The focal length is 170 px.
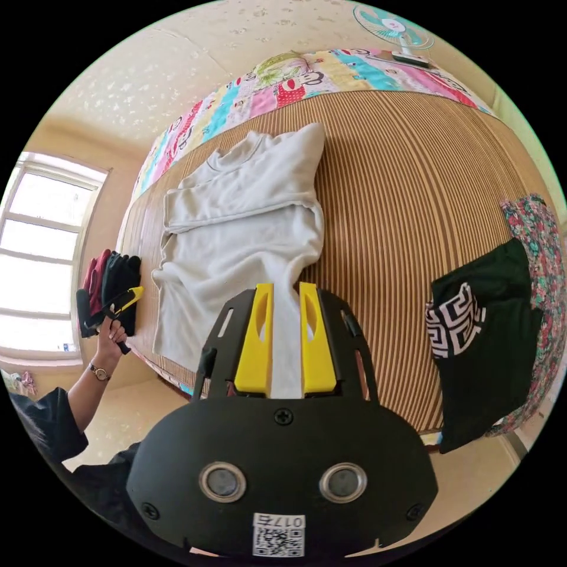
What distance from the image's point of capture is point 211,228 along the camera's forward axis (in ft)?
0.979

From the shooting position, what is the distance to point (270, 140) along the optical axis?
0.242 metres

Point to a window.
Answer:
[35,254]

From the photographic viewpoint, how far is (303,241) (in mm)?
209

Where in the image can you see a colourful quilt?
[283,82]

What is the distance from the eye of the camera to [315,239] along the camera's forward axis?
0.201 m

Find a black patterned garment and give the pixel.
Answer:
(472, 336)

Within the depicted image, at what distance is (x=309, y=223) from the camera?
0.207 m

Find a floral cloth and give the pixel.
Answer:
[531, 236]
